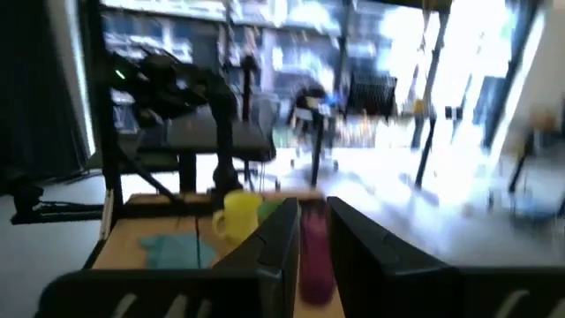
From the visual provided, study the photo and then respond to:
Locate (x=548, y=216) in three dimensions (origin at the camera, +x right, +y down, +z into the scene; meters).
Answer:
(2.906, 0.640, 3.167)

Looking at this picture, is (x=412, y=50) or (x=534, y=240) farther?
(x=412, y=50)

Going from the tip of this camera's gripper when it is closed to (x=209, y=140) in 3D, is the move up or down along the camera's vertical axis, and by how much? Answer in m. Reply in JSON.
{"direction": "up", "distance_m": 0.115}

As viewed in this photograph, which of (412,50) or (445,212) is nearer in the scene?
(445,212)

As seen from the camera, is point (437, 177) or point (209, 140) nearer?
point (209, 140)

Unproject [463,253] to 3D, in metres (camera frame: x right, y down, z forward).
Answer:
(1.525, 0.820, 2.467)

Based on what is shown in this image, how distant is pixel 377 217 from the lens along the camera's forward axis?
2946 millimetres

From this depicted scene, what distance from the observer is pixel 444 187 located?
384.4cm

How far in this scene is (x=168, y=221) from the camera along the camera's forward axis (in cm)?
97.5

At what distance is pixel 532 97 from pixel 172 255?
18.070 feet

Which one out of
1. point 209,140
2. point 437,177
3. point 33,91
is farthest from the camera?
point 437,177

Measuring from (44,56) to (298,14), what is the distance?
3000mm

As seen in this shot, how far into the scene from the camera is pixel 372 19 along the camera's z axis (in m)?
4.207

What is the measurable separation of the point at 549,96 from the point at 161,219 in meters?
5.517

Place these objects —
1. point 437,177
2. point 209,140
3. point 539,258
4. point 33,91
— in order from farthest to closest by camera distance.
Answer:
point 437,177 > point 33,91 > point 539,258 > point 209,140

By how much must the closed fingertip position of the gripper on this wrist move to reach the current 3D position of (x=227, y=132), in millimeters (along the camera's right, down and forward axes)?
(-205, -103, 804)

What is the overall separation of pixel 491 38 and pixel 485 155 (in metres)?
1.856

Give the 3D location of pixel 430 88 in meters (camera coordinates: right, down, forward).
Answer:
(2.293, -1.144, 4.604)

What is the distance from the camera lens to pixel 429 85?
4.586 meters

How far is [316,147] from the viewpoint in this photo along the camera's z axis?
11.705 ft

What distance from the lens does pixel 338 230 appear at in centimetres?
8.5

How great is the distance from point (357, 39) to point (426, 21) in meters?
1.114

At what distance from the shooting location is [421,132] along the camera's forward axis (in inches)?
182.16

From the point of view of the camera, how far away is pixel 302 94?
3865 mm

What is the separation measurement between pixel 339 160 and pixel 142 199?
3.695 m

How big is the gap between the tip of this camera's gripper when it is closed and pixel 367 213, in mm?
3084

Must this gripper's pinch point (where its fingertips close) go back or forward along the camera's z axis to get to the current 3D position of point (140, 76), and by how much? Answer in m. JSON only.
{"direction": "forward", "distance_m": 0.456}
